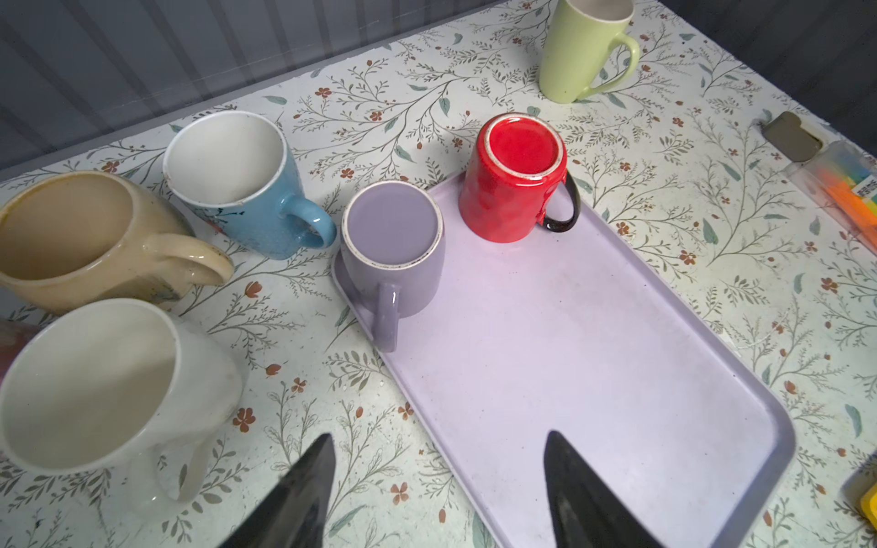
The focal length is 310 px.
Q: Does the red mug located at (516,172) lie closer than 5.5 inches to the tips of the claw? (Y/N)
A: N
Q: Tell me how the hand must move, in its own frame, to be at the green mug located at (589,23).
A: right by 6.5 inches, up by 6.5 inches, forward by 13.4 inches
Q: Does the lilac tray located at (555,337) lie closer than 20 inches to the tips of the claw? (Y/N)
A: Y
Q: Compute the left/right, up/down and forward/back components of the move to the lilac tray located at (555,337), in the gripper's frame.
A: right by 4.5 inches, down by 3.7 inches, forward by 6.8 inches
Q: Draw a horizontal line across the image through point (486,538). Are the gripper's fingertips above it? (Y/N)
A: Y
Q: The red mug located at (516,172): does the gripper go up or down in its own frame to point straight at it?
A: up
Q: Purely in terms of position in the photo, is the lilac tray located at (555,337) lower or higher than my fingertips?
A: higher
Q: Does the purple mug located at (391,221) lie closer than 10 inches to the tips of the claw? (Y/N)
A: Y
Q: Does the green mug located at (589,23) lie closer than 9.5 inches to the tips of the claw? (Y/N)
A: N
